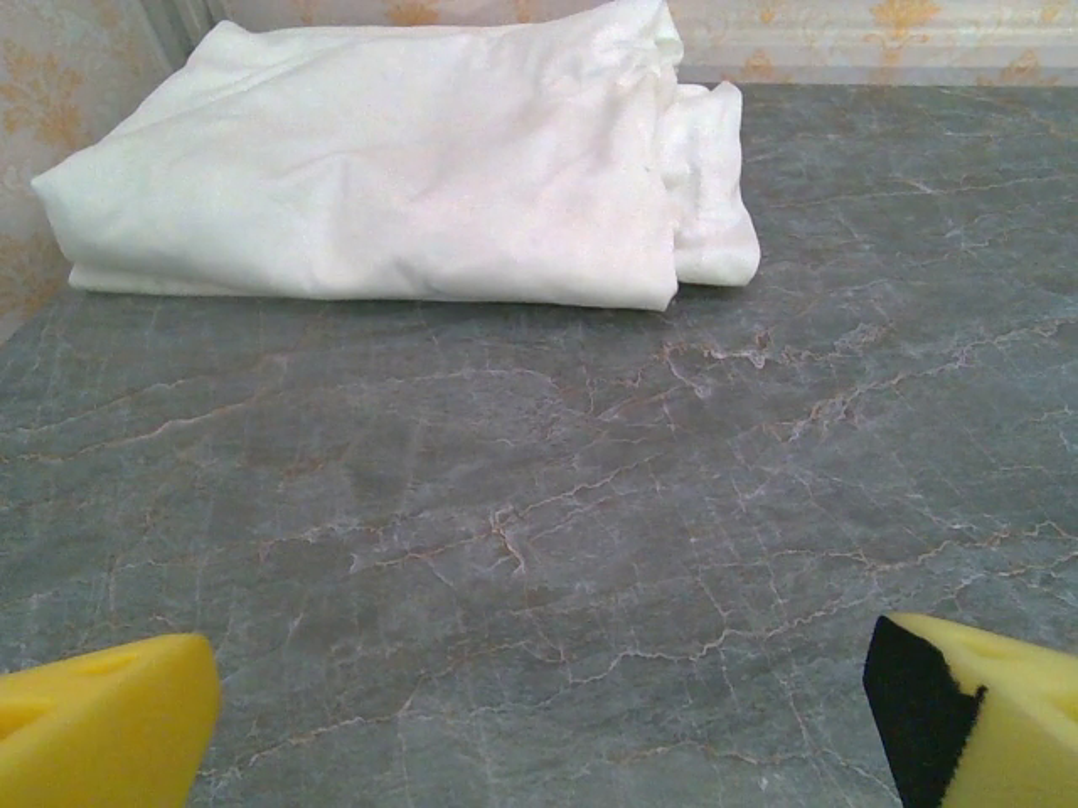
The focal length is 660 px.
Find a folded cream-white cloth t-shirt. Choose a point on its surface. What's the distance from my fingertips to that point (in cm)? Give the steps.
Where the fingertips would meet: pixel (539, 650), depth: about 9.4 cm
Folded cream-white cloth t-shirt: pixel (389, 169), depth: about 26.6 cm
Forward = object depth - fingertip depth = 26.6 - 9.4 = 17.2 cm
Right of the fingertips: about -5.8 cm
Down from the fingertips: about -13.0 cm
Straight-line distance = sqrt(forward^2 + right^2 + down^2) = sqrt(17.2^2 + (-5.8)^2 + (-13.0)^2) = 22.3 cm
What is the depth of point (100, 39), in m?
0.38
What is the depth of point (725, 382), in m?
0.23
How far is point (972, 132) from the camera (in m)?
0.32
